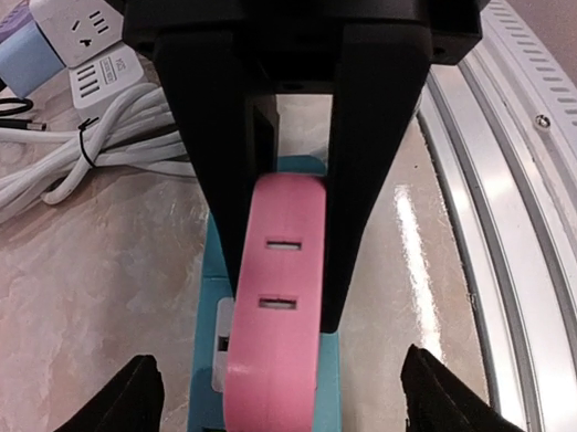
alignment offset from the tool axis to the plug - 0.2 cm left and 3.2 cm up.
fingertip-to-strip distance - 3.3 cm.
